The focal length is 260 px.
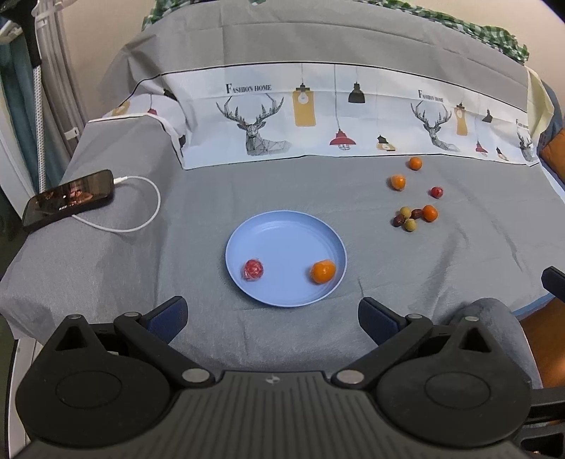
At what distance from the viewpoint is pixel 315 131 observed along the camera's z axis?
2.322 feet

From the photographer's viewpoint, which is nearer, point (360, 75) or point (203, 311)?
point (203, 311)

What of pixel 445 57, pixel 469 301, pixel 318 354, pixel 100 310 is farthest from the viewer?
pixel 445 57

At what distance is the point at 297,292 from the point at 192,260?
18.9 centimetres

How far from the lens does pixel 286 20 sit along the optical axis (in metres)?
0.551

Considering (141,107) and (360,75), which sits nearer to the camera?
(141,107)

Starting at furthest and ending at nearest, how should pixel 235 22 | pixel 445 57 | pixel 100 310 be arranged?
pixel 445 57 → pixel 235 22 → pixel 100 310

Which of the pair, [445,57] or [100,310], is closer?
[100,310]

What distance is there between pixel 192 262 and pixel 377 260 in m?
0.326

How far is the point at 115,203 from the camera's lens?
32.6 centimetres

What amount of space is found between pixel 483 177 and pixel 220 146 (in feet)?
2.700

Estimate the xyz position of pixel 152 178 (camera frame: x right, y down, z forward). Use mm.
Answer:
(-221, -103, 429)

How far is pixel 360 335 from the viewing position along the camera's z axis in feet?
1.149

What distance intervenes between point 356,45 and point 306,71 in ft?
0.594

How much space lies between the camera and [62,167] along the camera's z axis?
0.675m

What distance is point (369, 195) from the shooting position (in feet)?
1.858

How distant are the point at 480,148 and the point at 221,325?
1076 millimetres

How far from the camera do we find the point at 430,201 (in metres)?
0.555

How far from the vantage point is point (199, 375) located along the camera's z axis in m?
0.060

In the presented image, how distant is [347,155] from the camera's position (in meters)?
0.674

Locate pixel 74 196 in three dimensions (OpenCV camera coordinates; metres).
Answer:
(-0.291, -0.057, 0.297)

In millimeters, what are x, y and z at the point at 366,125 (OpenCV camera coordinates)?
(281, -339, 724)

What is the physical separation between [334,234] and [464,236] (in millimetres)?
315
